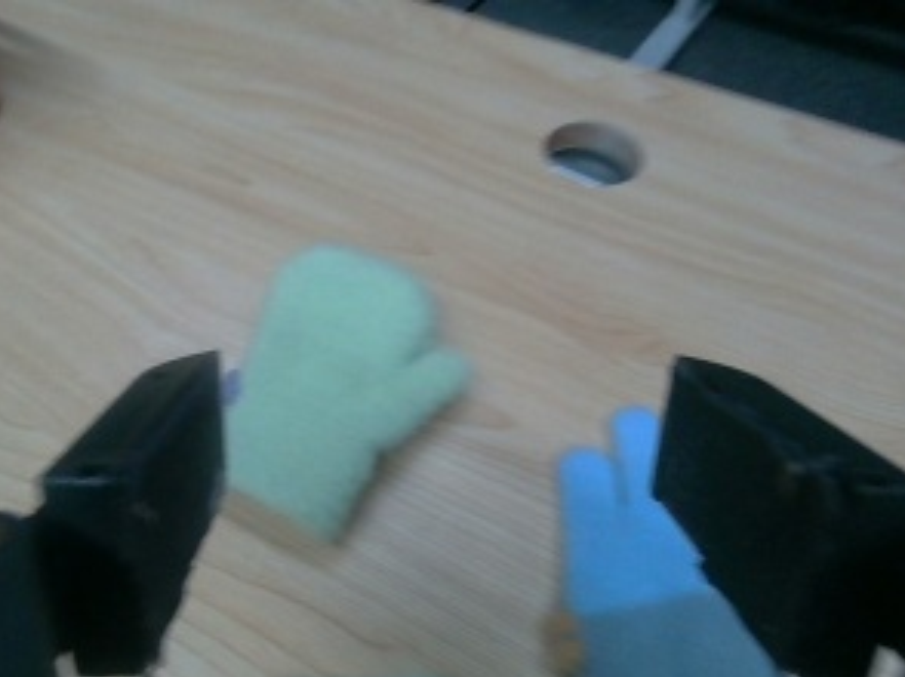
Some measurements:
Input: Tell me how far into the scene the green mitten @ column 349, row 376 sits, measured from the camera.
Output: 24.4 cm
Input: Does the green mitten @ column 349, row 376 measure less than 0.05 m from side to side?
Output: no
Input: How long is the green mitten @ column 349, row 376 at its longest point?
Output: 10.3 cm
